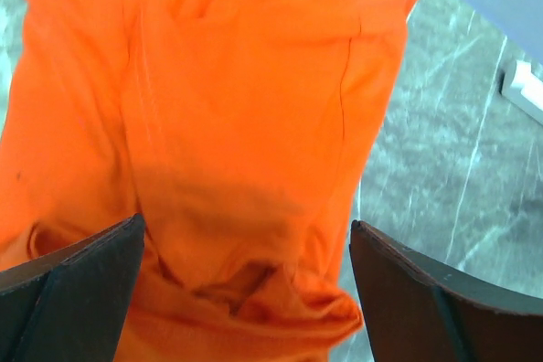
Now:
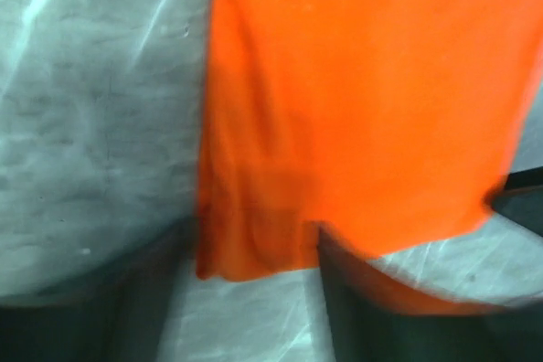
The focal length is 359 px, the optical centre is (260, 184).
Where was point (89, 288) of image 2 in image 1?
on the gripper
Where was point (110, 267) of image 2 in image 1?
on the gripper
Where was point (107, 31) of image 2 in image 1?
out of view
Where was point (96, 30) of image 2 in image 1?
out of view
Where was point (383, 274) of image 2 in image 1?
on the gripper
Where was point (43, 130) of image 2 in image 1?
out of view
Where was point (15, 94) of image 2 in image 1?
out of view
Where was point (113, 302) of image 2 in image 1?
on the gripper
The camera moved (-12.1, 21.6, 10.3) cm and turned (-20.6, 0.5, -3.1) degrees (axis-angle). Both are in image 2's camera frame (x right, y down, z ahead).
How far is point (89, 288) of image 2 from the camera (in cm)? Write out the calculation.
Match in image 1: it moves with the camera, so can't triangulate
Depth ≈ 7.7 cm
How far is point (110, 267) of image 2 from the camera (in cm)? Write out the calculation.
Match in image 1: it moves with the camera, so can't triangulate
Depth ≈ 9.4 cm
